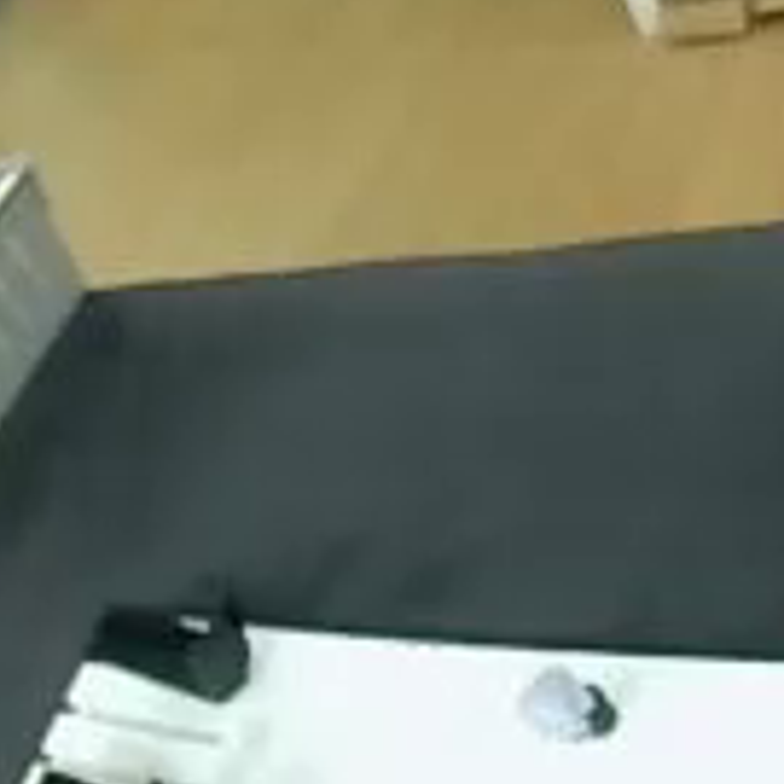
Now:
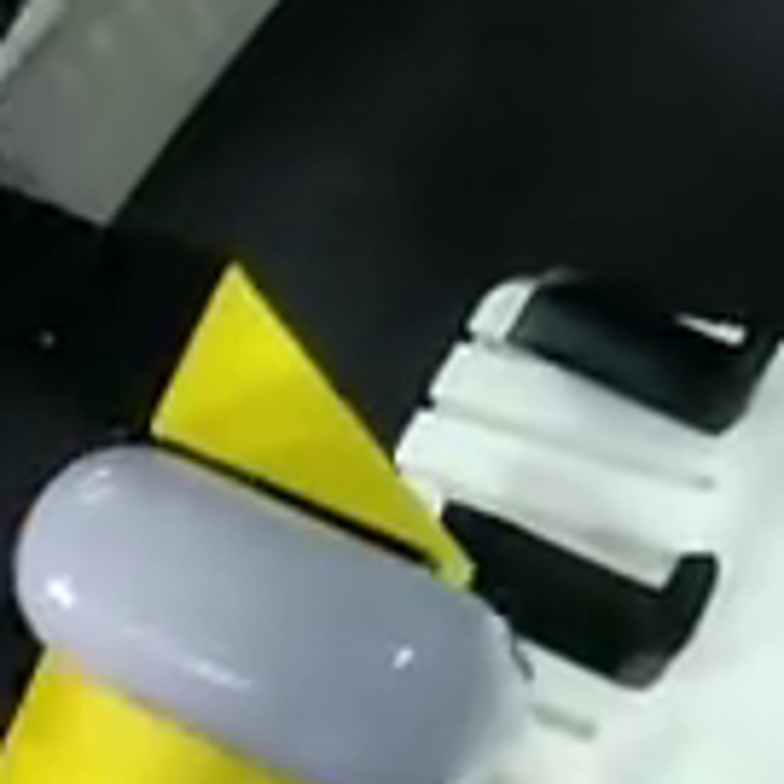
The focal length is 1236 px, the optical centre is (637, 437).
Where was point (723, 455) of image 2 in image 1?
[227, 719]
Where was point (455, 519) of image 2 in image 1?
[46, 782]
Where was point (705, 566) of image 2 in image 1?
out of view
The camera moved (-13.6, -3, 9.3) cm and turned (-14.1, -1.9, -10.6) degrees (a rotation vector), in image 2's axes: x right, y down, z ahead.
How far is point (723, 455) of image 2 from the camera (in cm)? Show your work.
In image 1: (227, 719)
Lens distortion: too large to triangulate
Estimated depth: about 27.1 cm
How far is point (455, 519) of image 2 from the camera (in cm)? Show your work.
In image 1: (46, 782)
Lens distortion: too large to triangulate
Estimated depth: about 25.2 cm
